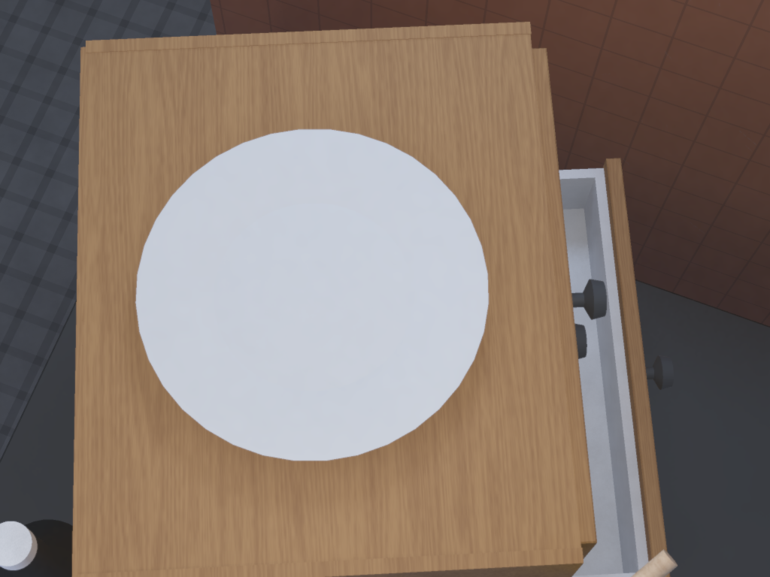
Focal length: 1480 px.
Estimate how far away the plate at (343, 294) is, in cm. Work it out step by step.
Real size: about 22.1 cm
Edge pixels: (136, 294), (487, 294)
Size in the image = 487 - 136 = 351 px
Distance = focal length * real size / size in the image = 1480 * 22.1 / 351 = 93.2 cm
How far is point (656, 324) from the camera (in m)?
1.355
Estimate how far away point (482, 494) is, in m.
0.905
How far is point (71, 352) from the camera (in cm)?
134.0
